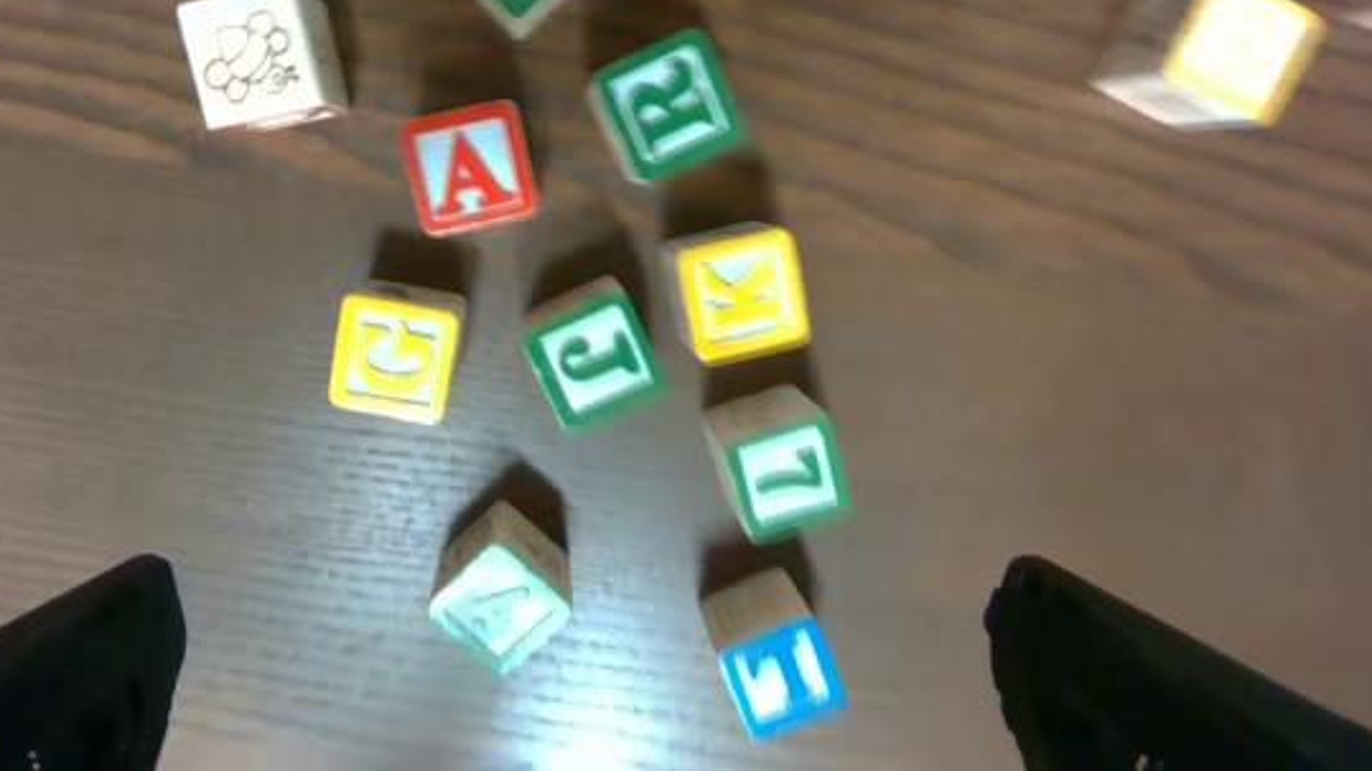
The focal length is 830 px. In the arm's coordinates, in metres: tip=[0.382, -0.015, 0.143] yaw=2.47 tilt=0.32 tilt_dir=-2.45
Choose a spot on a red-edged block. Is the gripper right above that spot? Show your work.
Red-edged block: pixel (462, 143)
Where the gripper would land: (543, 376)
Error right in the picture ~ -0.020 m
Error up in the picture ~ 0.059 m
Picture right, in the arm's axes = (cos(yaw), sin(yaw)) = (cos(2.47), sin(2.47)) = (-0.783, 0.622)
Picture up, in the arm's axes = (-sin(yaw), cos(yaw)) = (-0.622, -0.783)
Move = error right * picture right + error up * picture up = -0.020 * (-0.783, 0.622) + 0.059 * (-0.622, -0.783) = (-0.021, -0.059) m
Target = tip + move = (0.382, -0.015) + (-0.021, -0.059) = (0.361, -0.074) m
Length of the move = sqrt((-0.021)**2 + (-0.059)**2) = 0.063 m
Lined up (within 0.02 m)? 0.063 >= 0.02, so no
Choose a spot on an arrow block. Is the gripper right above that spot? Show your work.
Arrow block: pixel (502, 591)
Where the gripper would land: (543, 376)
Error right in the picture ~ -0.011 m
Error up in the picture ~ -0.061 m
Picture right, in the arm's axes = (cos(yaw), sin(yaw)) = (cos(2.47), sin(2.47)) = (-0.783, 0.622)
Picture up, in the arm's axes = (-sin(yaw), cos(yaw)) = (-0.622, -0.783)
Move = error right * picture right + error up * picture up = -0.011 * (-0.783, 0.622) + (-0.061) * (-0.622, -0.783) = (0.047, 0.041) m
Target = tip + move = (0.382, -0.015) + (0.047, 0.041) = (0.429, 0.026) m
Length of the move = sqrt(0.047**2 + 0.041**2) = 0.062 m
Lined up (within 0.02 m)? 0.062 >= 0.02, so no
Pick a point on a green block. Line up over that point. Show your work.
Green block: pixel (660, 95)
Where the gripper would land: (543, 376)
Error right in the picture ~ 0.029 m
Error up in the picture ~ 0.071 m
Picture right, in the arm's axes = (cos(yaw), sin(yaw)) = (cos(2.47), sin(2.47)) = (-0.783, 0.622)
Picture up, in the arm's axes = (-sin(yaw), cos(yaw)) = (-0.622, -0.783)
Move = error right * picture right + error up * picture up = 0.029 * (-0.783, 0.622) + 0.071 * (-0.622, -0.783) = (-0.067, -0.038) m
Target = tip + move = (0.382, -0.015) + (-0.067, -0.038) = (0.315, -0.053) m
Length of the move = sqrt((-0.067)**2 + (-0.038)**2) = 0.077 m
Lined up already (within 0.02 m)? 0.077 >= 0.02, so no
